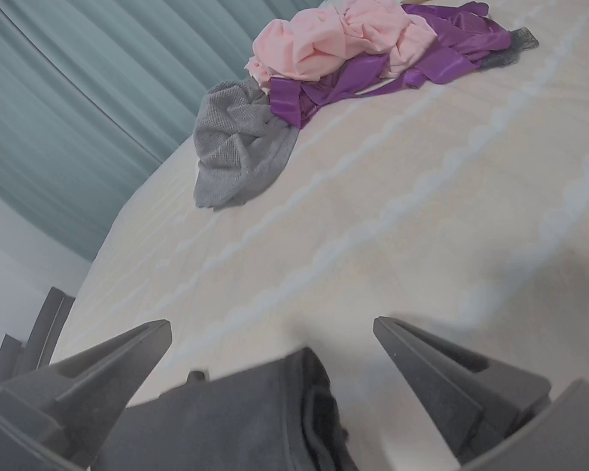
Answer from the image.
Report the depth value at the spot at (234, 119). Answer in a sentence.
The photo places the spot at (234, 119) at a depth of 24.2 centimetres.
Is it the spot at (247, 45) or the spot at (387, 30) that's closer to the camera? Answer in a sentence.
Between the spot at (387, 30) and the spot at (247, 45), the nearer to the camera turns out to be the spot at (387, 30).
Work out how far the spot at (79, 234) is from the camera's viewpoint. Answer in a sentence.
Looking through the camera, the spot at (79, 234) is about 154.5 centimetres away.
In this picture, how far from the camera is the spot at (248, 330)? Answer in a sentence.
The spot at (248, 330) appears at a camera distance of 15.3 centimetres.
